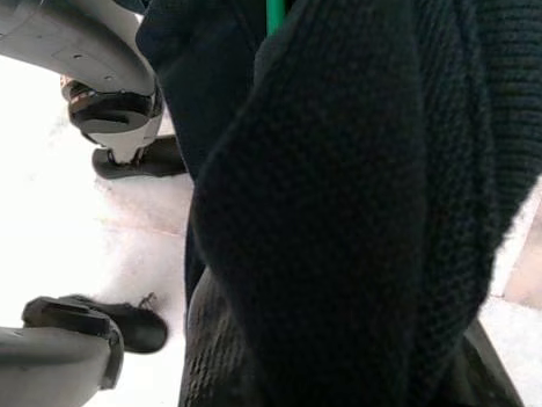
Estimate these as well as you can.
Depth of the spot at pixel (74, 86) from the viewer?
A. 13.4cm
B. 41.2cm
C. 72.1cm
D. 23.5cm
B

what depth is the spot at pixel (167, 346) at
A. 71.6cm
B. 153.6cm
A

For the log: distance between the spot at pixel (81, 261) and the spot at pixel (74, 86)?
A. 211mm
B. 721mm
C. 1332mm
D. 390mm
D

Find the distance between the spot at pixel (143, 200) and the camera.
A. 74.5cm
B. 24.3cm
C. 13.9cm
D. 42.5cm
A

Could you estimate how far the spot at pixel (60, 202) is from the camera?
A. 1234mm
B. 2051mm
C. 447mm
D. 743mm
D

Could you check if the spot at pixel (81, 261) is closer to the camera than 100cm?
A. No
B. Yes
B

